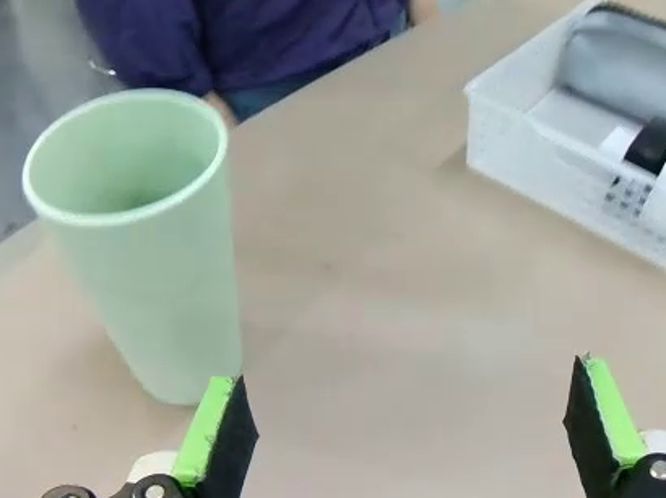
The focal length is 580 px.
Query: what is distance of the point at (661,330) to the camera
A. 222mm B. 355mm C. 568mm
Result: B. 355mm
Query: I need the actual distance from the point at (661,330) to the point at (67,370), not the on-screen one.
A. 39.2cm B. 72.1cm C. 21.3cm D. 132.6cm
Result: A. 39.2cm
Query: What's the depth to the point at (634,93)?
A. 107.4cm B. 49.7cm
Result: B. 49.7cm
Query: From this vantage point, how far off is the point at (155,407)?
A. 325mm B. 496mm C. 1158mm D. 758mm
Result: A. 325mm
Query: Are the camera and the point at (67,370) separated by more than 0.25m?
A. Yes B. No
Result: A. Yes
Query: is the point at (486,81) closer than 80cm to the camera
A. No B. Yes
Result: B. Yes
